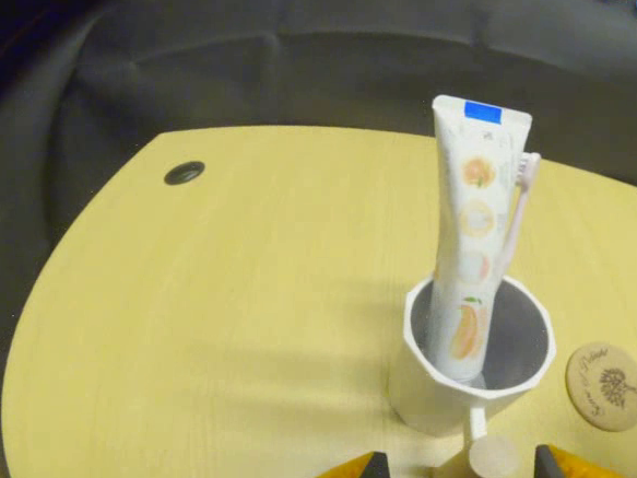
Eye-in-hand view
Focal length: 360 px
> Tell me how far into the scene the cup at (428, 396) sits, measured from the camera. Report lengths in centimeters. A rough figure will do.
~15 centimeters
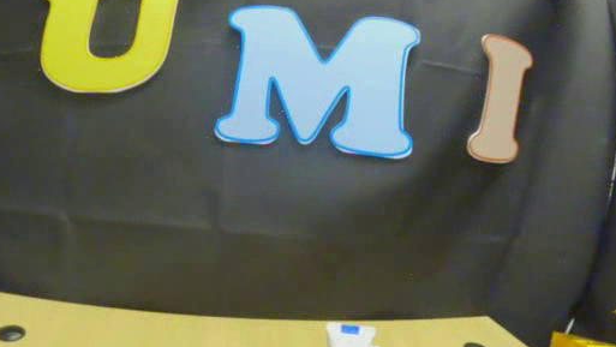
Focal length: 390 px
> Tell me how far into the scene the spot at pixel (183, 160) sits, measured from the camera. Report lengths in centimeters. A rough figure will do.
~72 centimeters
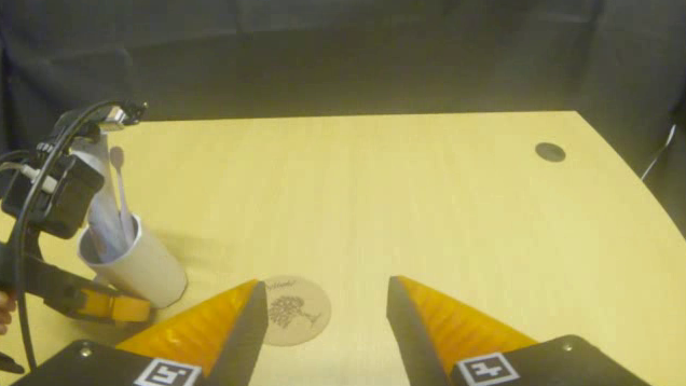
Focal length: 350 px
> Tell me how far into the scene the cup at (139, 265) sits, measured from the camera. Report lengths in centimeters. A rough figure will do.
~26 centimeters
